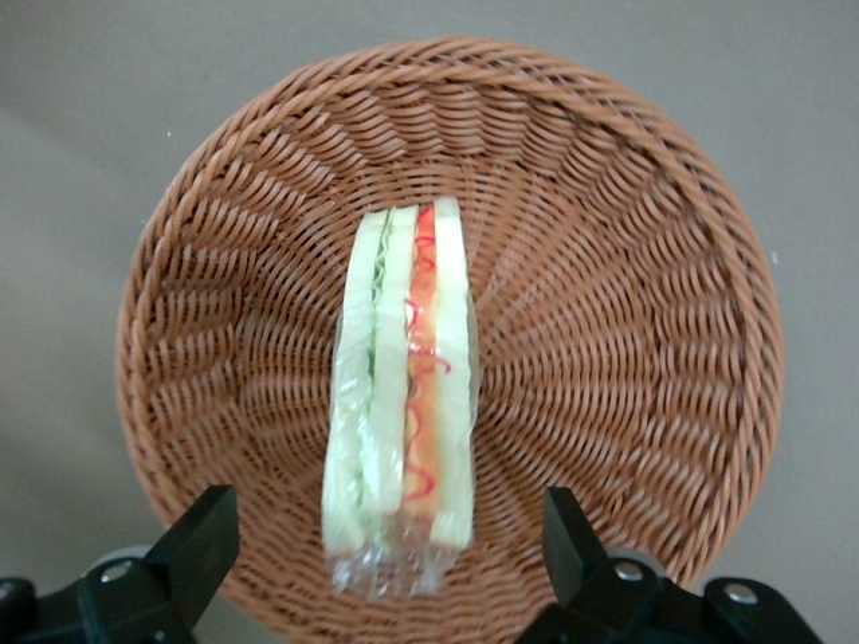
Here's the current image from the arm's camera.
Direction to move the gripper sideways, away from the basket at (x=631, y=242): left.
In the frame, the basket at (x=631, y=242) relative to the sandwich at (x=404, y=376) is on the right.
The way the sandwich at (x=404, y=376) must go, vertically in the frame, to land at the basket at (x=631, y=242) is up.
